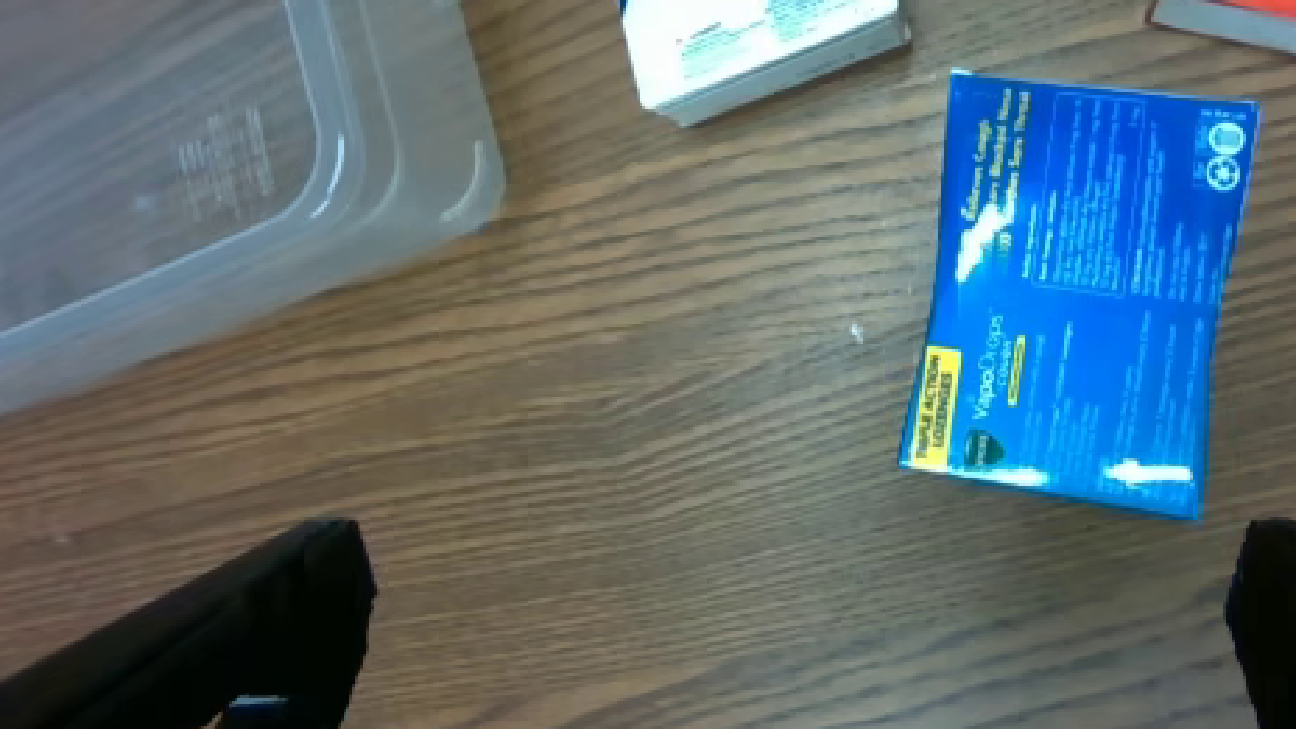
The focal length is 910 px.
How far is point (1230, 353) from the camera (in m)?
0.260
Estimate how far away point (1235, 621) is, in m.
0.095
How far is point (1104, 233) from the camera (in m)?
0.239
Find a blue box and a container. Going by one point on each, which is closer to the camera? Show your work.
Blue box: pixel (1096, 174), depth ≈ 24.2 cm
Container: pixel (196, 124), depth ≈ 34.5 cm
Depths: 24.2 < 34.5
Answer: blue box
